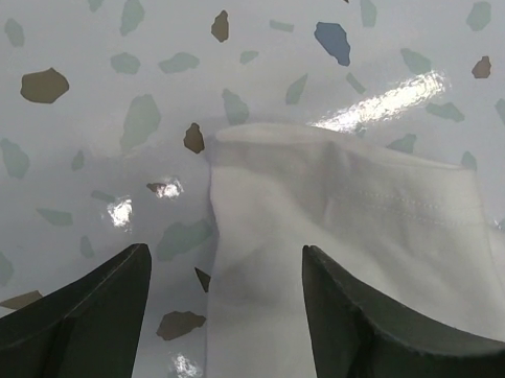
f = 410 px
Prompt: left or right of the jaws: the white cloth located at 376,222
Response: Right.

Prompt: How far ahead, along the approach direction, is the white cloth located at 376,222 from the gripper fingers in cm? No need to be exact.
Response: 3 centimeters.

